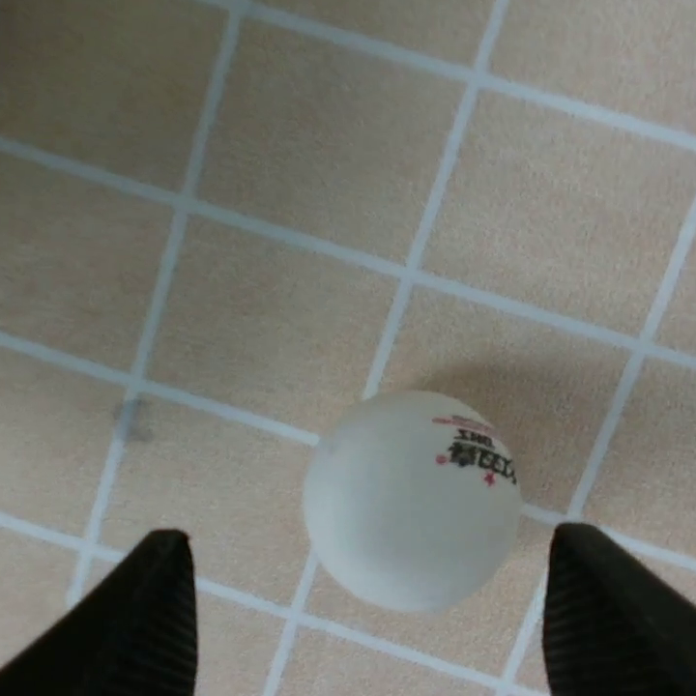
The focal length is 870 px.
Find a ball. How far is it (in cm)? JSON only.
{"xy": [410, 477], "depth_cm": 14.7}
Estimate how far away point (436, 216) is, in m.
0.174
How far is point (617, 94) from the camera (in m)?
0.167
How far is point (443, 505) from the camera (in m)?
0.146
